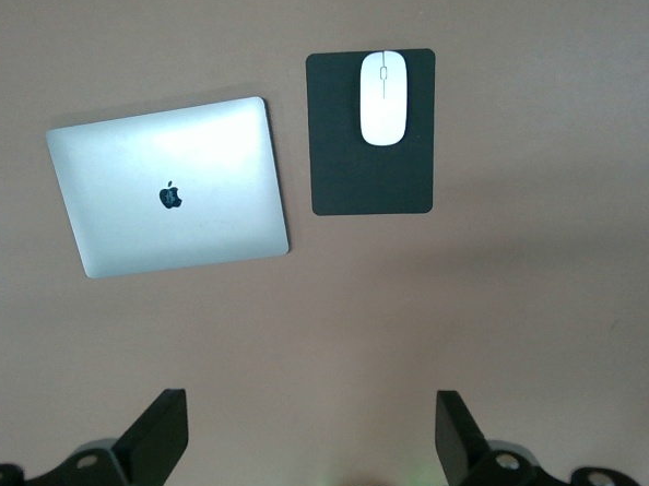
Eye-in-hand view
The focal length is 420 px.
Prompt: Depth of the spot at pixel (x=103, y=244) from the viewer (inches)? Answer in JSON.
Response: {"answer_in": 24.4}

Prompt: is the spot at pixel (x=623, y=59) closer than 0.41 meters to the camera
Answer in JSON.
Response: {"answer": false}

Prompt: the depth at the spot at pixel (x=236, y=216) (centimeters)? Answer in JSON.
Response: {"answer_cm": 59.0}

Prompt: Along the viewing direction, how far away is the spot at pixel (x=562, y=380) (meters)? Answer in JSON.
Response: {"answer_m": 0.619}

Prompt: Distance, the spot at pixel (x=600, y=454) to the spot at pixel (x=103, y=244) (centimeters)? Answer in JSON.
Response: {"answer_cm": 82.6}

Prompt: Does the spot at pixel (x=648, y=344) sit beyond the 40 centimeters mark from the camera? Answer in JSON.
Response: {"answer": true}

